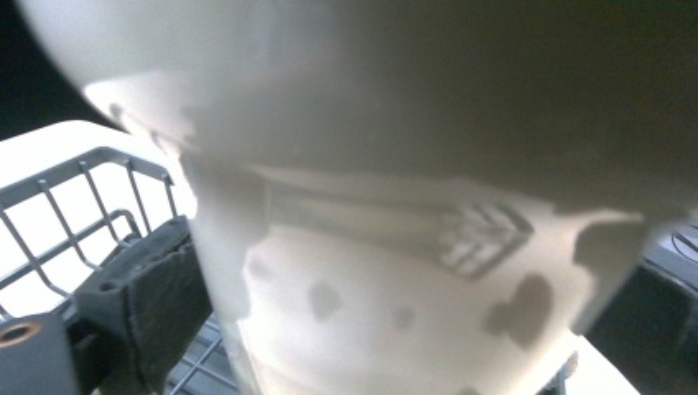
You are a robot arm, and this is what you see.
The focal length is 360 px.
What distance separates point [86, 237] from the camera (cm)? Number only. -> 20.3
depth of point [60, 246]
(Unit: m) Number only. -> 0.187
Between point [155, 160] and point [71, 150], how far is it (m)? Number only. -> 0.279
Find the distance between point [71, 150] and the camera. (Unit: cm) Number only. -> 38.4
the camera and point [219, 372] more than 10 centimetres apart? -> Yes
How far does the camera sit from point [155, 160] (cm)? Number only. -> 18.9
